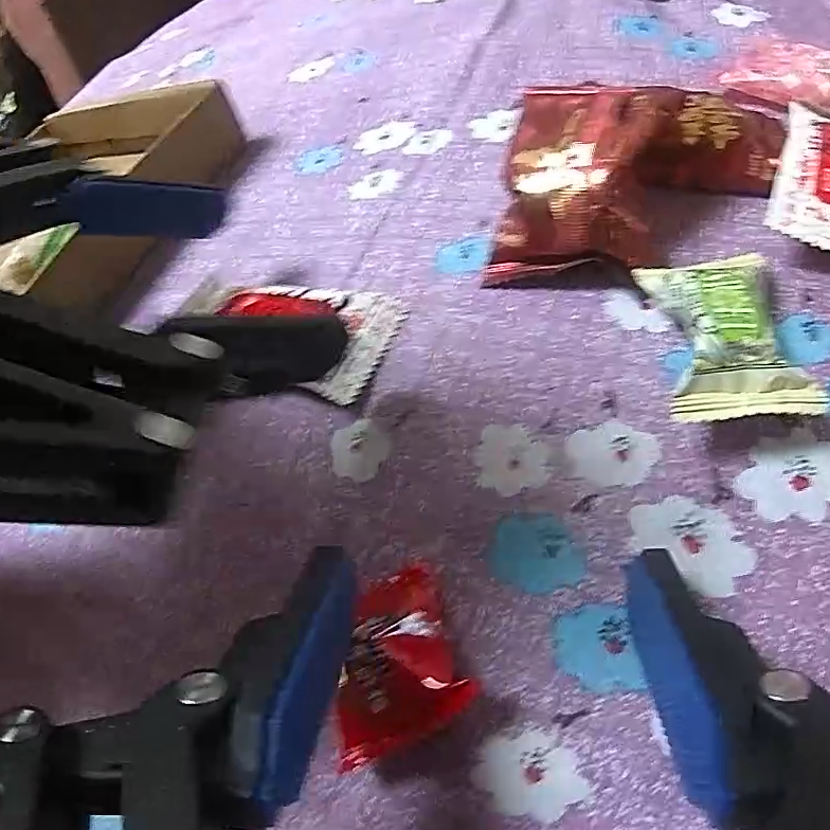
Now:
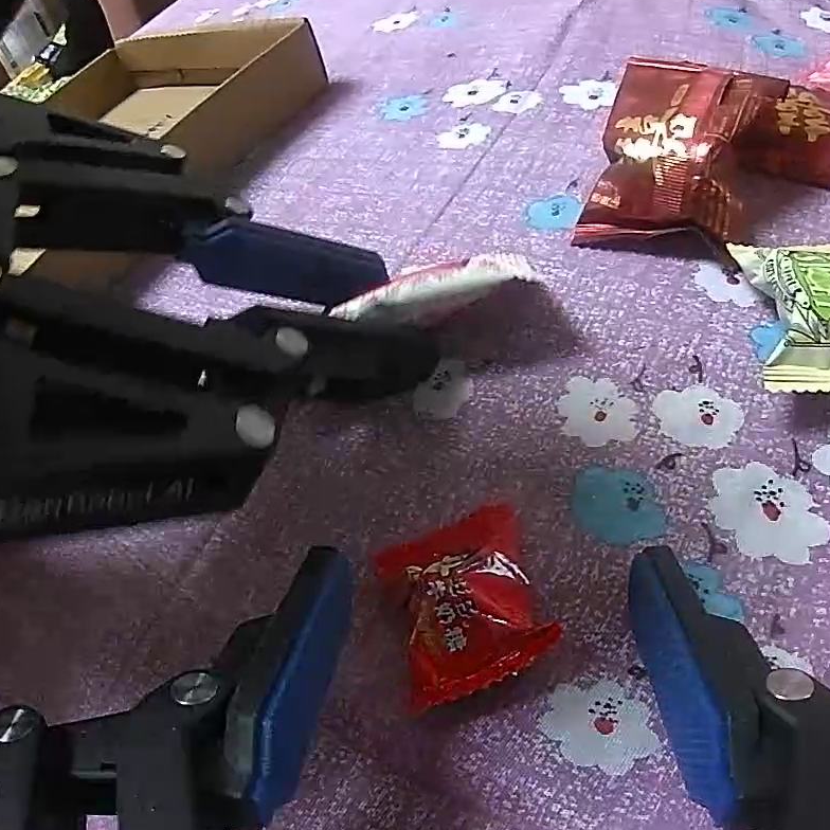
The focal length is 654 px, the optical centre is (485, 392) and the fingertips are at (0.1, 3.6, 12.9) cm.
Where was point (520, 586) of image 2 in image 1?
[440, 643]
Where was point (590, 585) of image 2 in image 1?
[510, 636]
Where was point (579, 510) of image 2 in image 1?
[497, 562]
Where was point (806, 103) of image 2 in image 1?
[711, 109]
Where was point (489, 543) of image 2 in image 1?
[407, 604]
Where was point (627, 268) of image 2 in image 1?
[536, 306]
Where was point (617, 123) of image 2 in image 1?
[514, 158]
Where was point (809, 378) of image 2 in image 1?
[719, 405]
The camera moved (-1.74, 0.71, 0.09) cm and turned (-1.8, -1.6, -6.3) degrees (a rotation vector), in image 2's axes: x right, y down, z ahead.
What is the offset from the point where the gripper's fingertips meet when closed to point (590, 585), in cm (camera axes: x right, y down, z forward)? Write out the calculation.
In image 1: (510, 636)
Lens distortion: small
Corrected for the turn = (510, 636) rotated by (1.8, 1.6, 6.3) degrees = (502, 615)
Parallax in x = 502 − 590 = -88 px
Pixels from centre = 502 − 485 = 17 px
Depth = (focal length × move right − pixels from centre × move ahead) ÷ parallax = (654 × (-1.74) − 17 × 0.09) ÷ (-88) = (-1137.96 − 1.53) ÷ (-88) = -1139.49 ÷ (-88) = 12.9 cm
Right of the camera ≈ 2.2 cm
Down from the camera ≈ 4.0 cm
Offset = (right, down, depth) − fingertips = (2.2, 4.0, 12.9) − (0.1, 3.6, 12.9) = (2.1, 0.4, 0.0) cm
Is that point where the fingertips would close? maybe
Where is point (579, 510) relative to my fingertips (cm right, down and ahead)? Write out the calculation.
In image 1: (497, 562)
Lens distortion: small
Corrected for the turn = (497, 562) rotated by (1.8, 1.6, 6.3) degrees = (498, 542)
Parallax in x = 498 − 579 = -81 px
Pixels from centre = 498 − 485 = 13 px
Depth = (focal length × move right − pixels from centre × move ahead) ÷ parallax = (654 × (-1.74) − 13 × 0.09) ÷ (-81) = (-1137.96 − 1.17) ÷ (-81) = -1139.13 ÷ (-81) = 14.1 cm
Right of the camera = (x − centre x) × depth ÷ focal length = (579 − 485) × 14.1 ÷ 654 = 2.0 cm
Down from the camera = (y − centre y) × depth ÷ focal length = (510 − 392) × 14.1 ÷ 654 = 2.5 cm
Offset = (right, down, depth) − fingertips = (2.0, 2.5, 14.1) − (0.1, 3.6, 12.9) = (1.9, -1.1, 1.2) cm
Is that point where the fingertips would close? maybe
